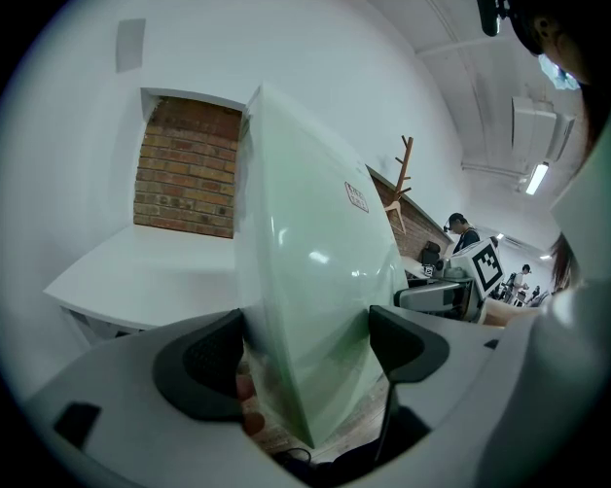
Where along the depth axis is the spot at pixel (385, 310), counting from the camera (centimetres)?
7.7
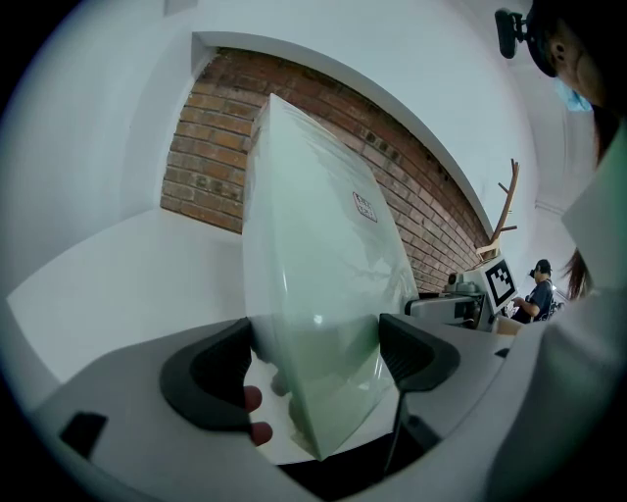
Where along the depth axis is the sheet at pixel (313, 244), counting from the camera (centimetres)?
10.5
